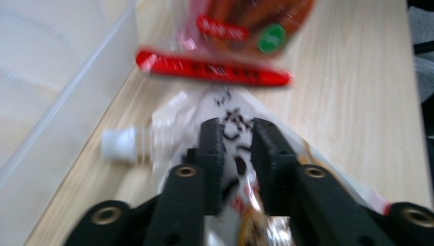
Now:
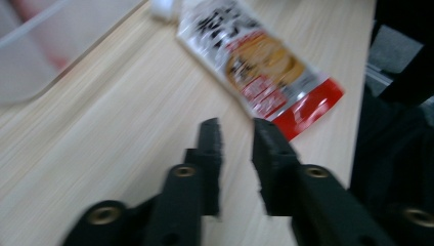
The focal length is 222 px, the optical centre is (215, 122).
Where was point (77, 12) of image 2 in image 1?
out of view
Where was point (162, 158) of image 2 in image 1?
out of view
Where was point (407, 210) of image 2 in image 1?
on the gripper
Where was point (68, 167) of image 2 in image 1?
out of view
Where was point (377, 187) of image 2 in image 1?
out of view
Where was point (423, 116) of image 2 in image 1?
out of view
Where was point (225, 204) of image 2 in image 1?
out of view
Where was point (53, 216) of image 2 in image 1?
out of view
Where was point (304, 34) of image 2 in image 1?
[332, 116]
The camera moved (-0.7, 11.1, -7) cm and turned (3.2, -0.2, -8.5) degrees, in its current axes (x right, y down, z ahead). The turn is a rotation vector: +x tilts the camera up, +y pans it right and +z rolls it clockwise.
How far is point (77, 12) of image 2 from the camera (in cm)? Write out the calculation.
Same point in image 1: out of view, so can't triangulate
Estimated depth: about 13.6 cm
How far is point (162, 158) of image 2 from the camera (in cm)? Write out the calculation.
Same point in image 1: out of view, so can't triangulate
Estimated depth: about 14.4 cm
